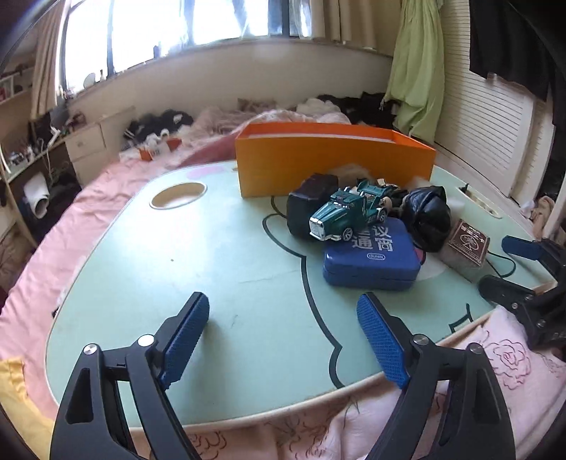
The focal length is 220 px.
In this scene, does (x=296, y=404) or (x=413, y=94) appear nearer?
(x=296, y=404)

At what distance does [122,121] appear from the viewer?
3.213ft

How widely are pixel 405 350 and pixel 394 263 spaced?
6.7 centimetres

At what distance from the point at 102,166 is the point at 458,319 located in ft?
5.037

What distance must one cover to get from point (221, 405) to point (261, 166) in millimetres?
205

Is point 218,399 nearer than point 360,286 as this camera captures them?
Yes

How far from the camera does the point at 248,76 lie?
105.7 centimetres

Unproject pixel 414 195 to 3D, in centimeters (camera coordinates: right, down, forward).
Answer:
(11.1, -3.5, 15.7)

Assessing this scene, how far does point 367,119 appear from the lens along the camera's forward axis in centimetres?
109.9

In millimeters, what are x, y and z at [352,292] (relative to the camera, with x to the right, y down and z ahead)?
(45, 36, 131)

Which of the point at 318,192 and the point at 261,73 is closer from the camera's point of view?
the point at 318,192

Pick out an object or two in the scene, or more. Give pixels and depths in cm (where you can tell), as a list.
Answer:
- pink bed (88, 198)
- blue tin (371, 258): 12.4 cm
- toy truck (345, 214): 13.2 cm
- orange box (333, 163): 21.1 cm

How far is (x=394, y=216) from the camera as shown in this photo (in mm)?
171

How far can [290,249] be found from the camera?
0.166 m

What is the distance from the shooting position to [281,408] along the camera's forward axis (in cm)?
7.6

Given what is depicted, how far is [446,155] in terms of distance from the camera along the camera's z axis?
80.1cm

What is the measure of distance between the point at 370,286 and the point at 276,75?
54.56 inches

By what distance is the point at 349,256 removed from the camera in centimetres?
12.7
